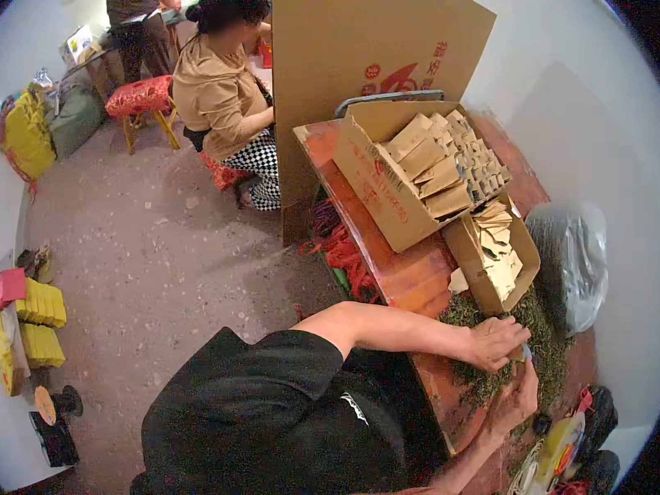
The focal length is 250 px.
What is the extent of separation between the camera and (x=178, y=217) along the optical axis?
1.218 meters

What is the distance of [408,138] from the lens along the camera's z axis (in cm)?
52.5

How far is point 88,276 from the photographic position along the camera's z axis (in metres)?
0.968

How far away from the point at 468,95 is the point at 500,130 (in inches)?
8.94

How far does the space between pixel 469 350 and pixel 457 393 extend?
0.445ft

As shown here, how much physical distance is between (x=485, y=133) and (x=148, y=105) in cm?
172.3

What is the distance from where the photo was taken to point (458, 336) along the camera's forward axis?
357 mm

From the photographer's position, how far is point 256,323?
3.676 ft

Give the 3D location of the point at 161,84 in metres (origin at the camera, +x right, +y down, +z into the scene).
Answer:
(-0.880, -0.892, 0.922)

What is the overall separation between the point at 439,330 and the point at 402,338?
2.69 inches

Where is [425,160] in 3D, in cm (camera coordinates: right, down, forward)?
(21.5, -19.1, 50.7)

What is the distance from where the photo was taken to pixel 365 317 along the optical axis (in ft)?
1.108

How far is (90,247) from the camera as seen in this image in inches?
40.83

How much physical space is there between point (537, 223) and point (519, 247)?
0.160 m

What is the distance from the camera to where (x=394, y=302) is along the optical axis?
1.471ft

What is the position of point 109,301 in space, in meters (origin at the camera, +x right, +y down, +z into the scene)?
(-1.187, 0.298, 0.958)

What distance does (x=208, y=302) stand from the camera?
3.630 feet

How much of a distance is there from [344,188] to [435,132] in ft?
0.816
